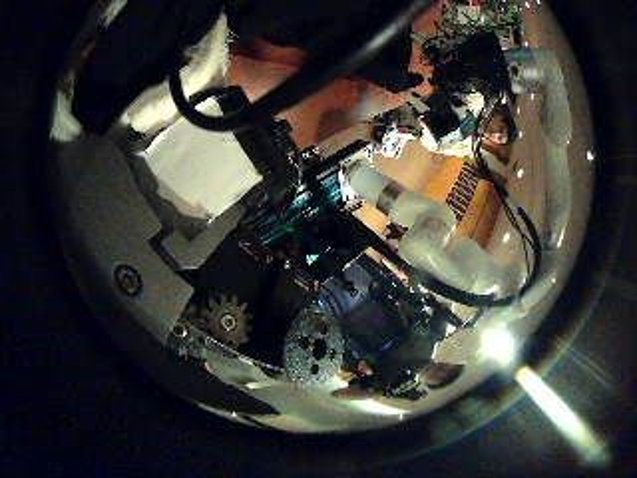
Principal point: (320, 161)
Checking: how far is the spot at pixel (255,42) from my camera right now? Reply in plain English. -> 14.8 cm, roughly.
Checking: how far is the spot at pixel (345,100) from my camera right now? Reply in plain English. -> 26.9 cm, roughly.
Checking: how far is the spot at pixel (363,128) from my camera right now? Reply in plain English. -> 148.7 cm, roughly.
Checking: how far is the spot at pixel (343,88) from my camera right now? Reply in plain English. -> 25.4 cm, roughly.
Checking: how far is the spot at pixel (413,174) from my camera right now? Reply in plain English. -> 308.4 cm, roughly.
